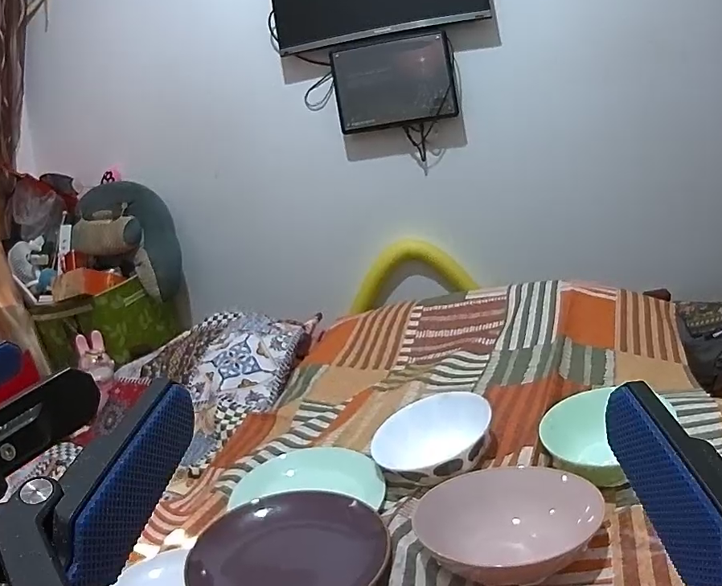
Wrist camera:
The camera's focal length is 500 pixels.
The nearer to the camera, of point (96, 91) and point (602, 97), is point (602, 97).
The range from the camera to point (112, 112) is 178 centimetres.
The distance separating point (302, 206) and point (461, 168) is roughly 58 centimetres.
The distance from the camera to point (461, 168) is 161 centimetres.
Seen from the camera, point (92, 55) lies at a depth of 172 centimetres.
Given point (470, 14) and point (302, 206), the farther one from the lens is point (302, 206).
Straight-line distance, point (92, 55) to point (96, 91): 17 centimetres.
